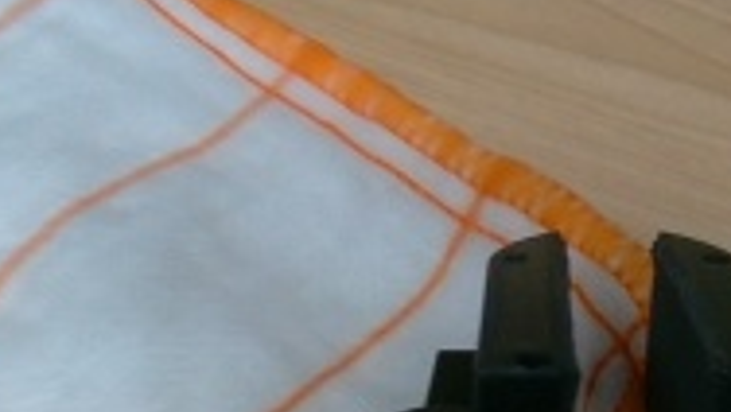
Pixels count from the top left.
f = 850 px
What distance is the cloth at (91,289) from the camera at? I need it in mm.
Approximately 126 millimeters.
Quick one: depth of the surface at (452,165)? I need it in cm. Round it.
Approximately 14 centimeters.
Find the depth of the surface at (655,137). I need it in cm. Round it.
Approximately 14 centimeters.
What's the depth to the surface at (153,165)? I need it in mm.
Approximately 145 millimeters.
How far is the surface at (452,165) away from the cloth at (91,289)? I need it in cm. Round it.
Approximately 6 centimeters.
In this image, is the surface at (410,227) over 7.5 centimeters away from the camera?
Yes.
